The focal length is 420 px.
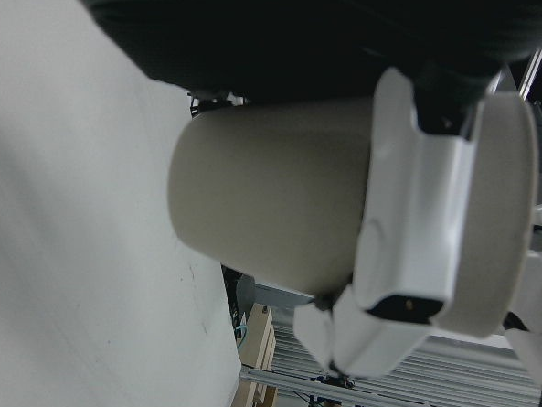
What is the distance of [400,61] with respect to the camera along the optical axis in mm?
75

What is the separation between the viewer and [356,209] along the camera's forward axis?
0.105 metres

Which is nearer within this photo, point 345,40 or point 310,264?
point 345,40

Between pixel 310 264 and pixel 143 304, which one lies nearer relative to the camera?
pixel 310 264

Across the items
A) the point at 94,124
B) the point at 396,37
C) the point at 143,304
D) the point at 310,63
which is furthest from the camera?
the point at 143,304

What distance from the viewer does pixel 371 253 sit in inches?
3.28

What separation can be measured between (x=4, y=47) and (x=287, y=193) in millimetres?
279

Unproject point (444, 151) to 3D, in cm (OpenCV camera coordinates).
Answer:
(3.1, -0.9, 7.6)

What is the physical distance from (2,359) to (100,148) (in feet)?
0.663

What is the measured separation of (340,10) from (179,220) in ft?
0.261

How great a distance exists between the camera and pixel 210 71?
10.0 cm

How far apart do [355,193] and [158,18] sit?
2.33 inches

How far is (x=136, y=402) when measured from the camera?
563mm

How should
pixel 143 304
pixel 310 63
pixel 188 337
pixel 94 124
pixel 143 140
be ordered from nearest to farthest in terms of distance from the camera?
pixel 310 63 → pixel 94 124 → pixel 143 140 → pixel 143 304 → pixel 188 337

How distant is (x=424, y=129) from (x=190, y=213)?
0.245 feet

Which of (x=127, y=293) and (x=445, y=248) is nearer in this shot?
(x=445, y=248)

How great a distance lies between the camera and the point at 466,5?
62 mm

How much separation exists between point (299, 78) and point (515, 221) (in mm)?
58

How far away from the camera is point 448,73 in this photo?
0.070 meters

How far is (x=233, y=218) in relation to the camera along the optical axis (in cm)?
11.8

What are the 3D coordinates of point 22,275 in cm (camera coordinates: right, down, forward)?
(-19.8, 5.8, 33.4)

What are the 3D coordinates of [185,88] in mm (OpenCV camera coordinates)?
(-22, -30, 109)

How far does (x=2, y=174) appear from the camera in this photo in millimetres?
301
